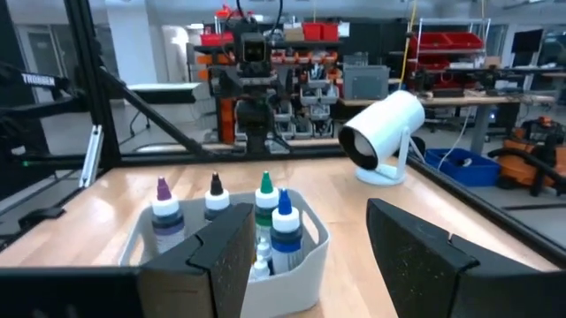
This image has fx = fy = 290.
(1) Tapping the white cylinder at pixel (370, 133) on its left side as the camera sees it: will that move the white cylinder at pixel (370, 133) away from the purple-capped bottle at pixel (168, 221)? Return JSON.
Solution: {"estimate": "yes"}
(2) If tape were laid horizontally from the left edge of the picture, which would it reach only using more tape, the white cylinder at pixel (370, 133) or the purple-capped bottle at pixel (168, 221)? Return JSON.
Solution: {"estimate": "the white cylinder"}
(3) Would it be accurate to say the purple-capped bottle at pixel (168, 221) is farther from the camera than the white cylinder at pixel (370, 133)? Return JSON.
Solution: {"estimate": "no"}
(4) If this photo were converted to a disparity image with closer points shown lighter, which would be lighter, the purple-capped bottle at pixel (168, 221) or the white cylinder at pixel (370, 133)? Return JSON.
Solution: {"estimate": "the purple-capped bottle"}
